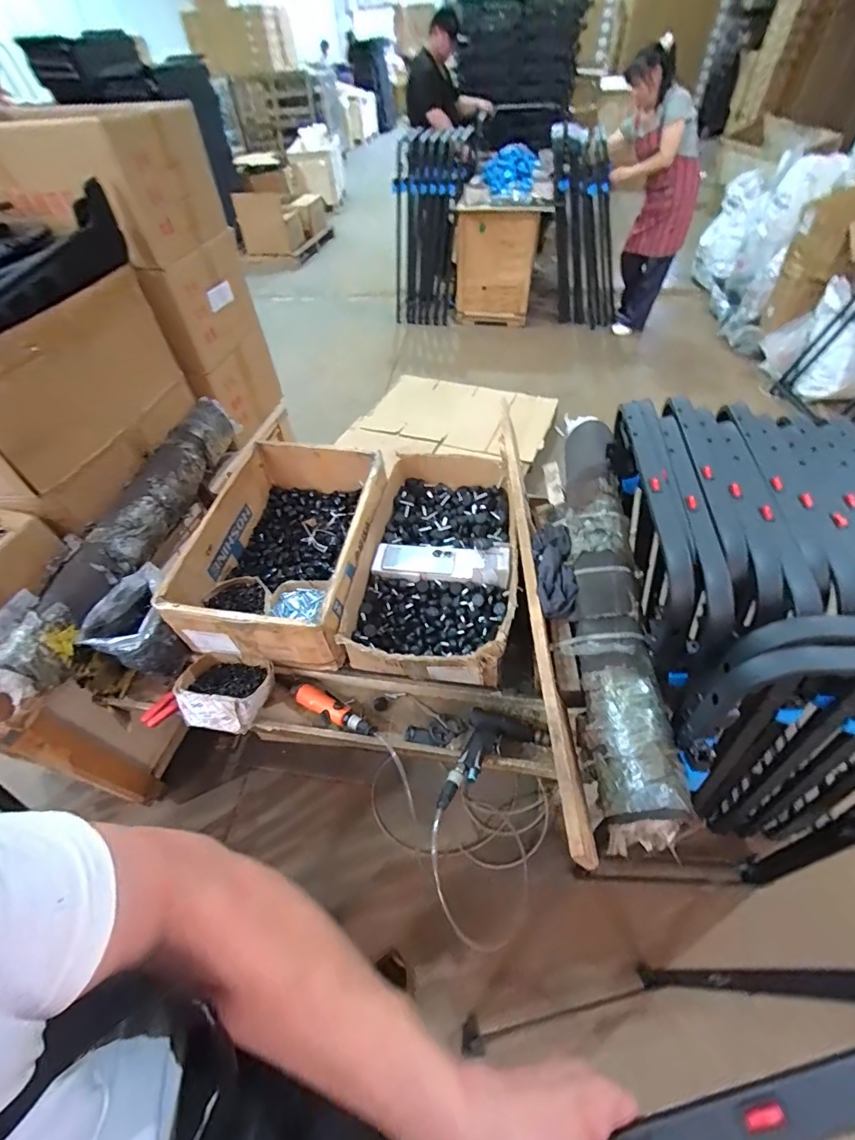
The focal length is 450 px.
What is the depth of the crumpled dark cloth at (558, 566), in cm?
88.9
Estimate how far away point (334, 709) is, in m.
0.899
